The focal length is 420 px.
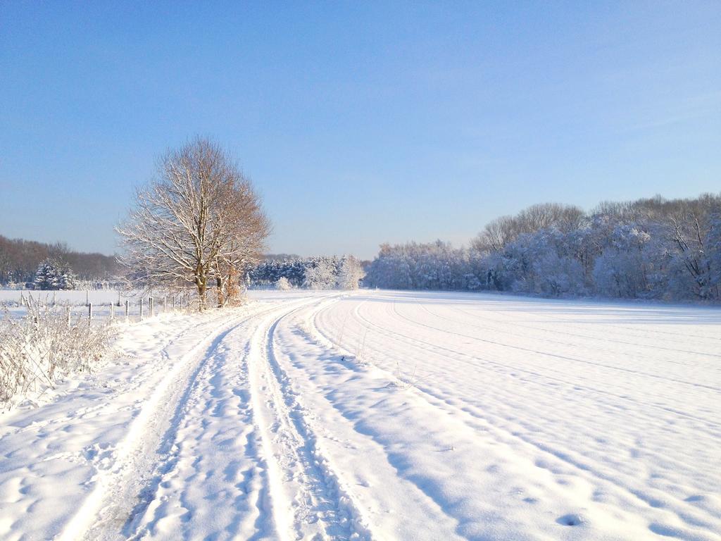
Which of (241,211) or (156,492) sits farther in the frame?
(241,211)

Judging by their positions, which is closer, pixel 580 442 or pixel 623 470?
pixel 623 470

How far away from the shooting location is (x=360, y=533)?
3.21 metres

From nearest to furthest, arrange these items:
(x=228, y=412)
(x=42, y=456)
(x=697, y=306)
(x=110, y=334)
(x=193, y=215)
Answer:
(x=42, y=456), (x=228, y=412), (x=110, y=334), (x=193, y=215), (x=697, y=306)

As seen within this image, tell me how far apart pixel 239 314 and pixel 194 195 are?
827cm

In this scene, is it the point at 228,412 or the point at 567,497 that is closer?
the point at 567,497

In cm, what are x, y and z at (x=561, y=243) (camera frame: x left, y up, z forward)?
(-3175, 428, 6619)

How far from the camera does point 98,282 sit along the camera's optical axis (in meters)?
75.4

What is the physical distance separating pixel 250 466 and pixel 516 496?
264 centimetres

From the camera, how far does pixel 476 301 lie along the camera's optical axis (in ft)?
162

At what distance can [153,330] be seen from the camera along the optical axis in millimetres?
15797

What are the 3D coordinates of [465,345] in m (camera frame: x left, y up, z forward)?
(-3.58, -2.56, 14.34)

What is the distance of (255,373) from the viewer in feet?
29.1

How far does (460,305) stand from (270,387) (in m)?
36.4

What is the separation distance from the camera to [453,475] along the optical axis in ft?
13.8

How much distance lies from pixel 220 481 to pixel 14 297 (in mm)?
53113

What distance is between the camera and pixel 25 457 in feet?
15.5

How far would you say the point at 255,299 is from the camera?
4166 centimetres

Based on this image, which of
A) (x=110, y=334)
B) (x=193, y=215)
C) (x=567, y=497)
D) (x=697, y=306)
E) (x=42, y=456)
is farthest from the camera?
(x=697, y=306)

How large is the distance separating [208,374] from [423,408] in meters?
4.77

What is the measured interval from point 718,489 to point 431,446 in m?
2.73

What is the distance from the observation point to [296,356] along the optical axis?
1135 cm

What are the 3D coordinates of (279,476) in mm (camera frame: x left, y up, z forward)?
(806, -2040, 4152)
